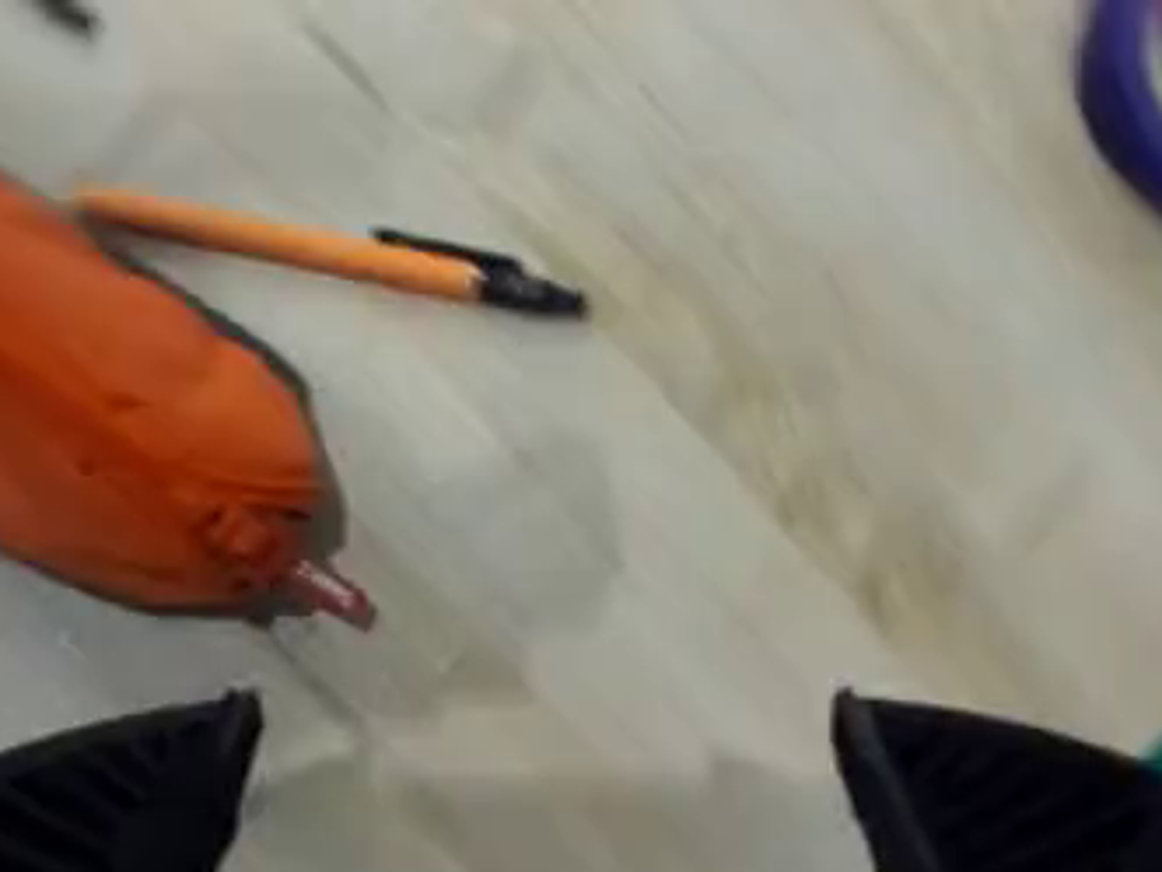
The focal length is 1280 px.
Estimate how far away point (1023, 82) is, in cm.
40.9
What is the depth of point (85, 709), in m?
0.352
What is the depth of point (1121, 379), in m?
0.407
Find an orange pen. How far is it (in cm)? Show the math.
Location: (418, 264)
Edges: (79, 193), (583, 299)
Size in pixels = √((583 − 79)² + (299 − 193)²) = 515 px
True size ≈ 14.4 cm
Depth = focal length × true size / size in pixels = 1280 × 14.4 / 515 = 35.8 cm
